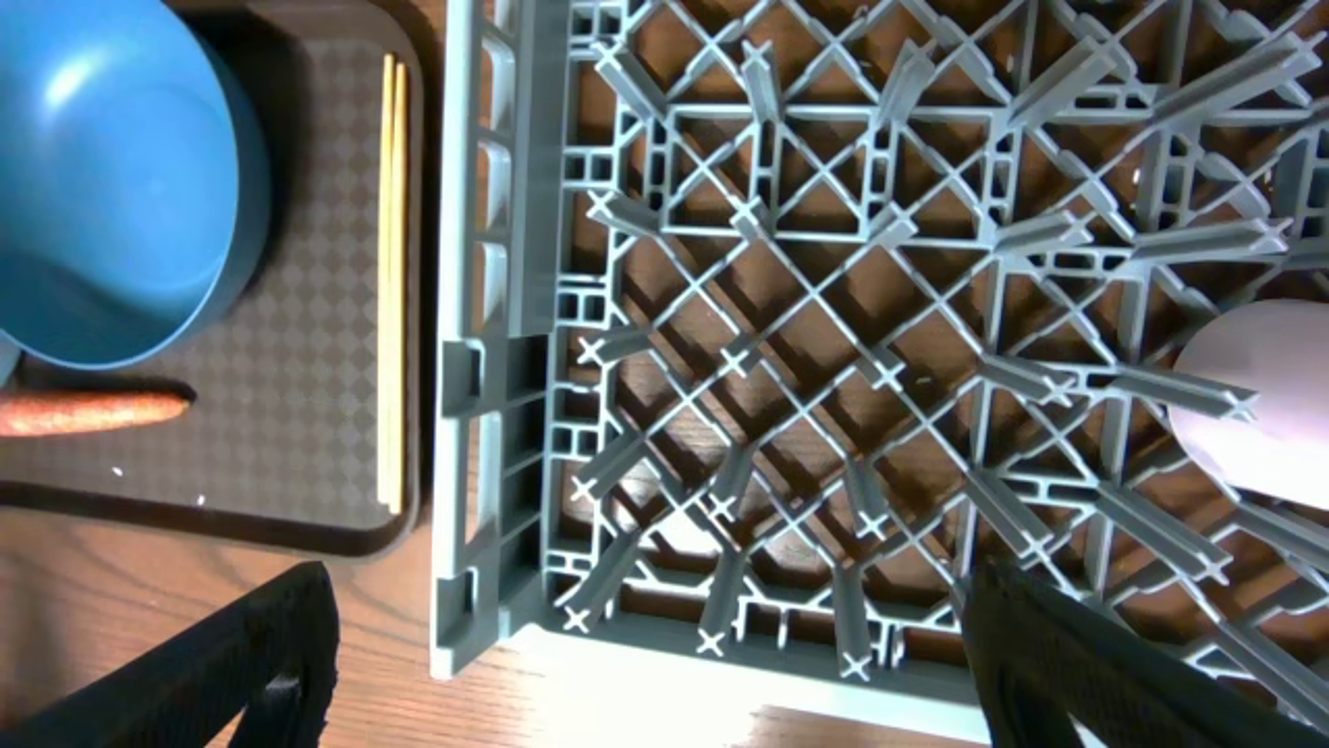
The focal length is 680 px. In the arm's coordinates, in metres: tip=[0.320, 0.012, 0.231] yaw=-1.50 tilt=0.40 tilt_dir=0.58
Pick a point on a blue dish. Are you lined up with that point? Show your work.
Blue dish: at (136, 190)
Going straight down, the gripper lands at: (761, 404)
Gap right in the image ~ -0.363 m
Gap up in the image ~ 0.116 m
Image right, in the arm's axes = (cos(yaw), sin(yaw)) = (cos(-1.50), sin(-1.50)) = (0.071, -0.997)
Image up, in the arm's axes = (-sin(yaw), cos(yaw)) = (0.997, 0.071)
Move = gap right * image right + gap up * image up = -0.363 * (0.071, -0.997) + 0.116 * (0.997, 0.071) = (0.090, 0.370) m
New position = tip + move = (0.320, 0.012) + (0.090, 0.370) = (0.410, 0.382) m
Distance to move = sqrt(0.090**2 + 0.370**2) = 0.381 m
Lined up (within 0.02 m)? 0.381 >= 0.02, so no
